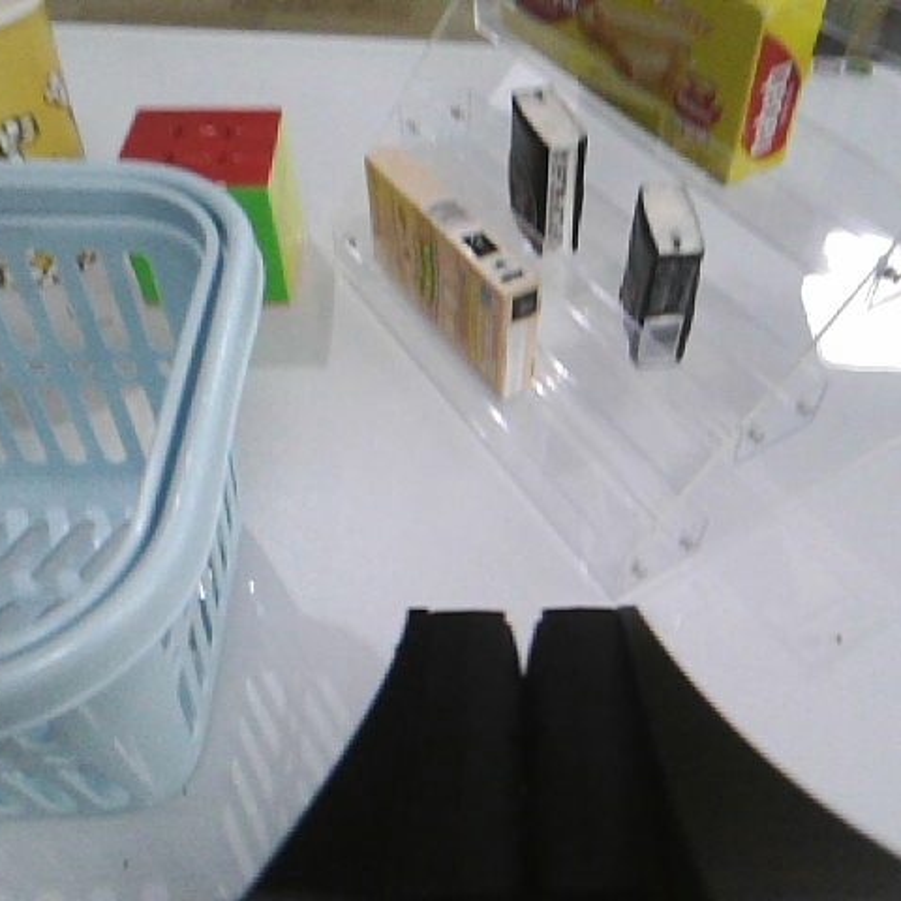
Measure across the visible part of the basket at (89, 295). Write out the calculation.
Real size ≈ 24.8 cm
Edge pixels: (87, 164), (87, 811)
Apparent size = 811 - 164 = 647 px
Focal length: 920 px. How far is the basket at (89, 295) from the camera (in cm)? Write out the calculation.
Distance from the camera = focal length * real size / apparent size = 920 * 24.8 / 647 = 35.3 cm
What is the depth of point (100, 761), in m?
0.31
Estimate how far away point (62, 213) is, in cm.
36.2
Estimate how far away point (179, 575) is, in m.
0.25
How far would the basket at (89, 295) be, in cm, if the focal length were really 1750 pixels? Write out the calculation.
Distance from the camera = focal length * real size / apparent size = 1750 * 24.8 / 647 = 67.1 cm
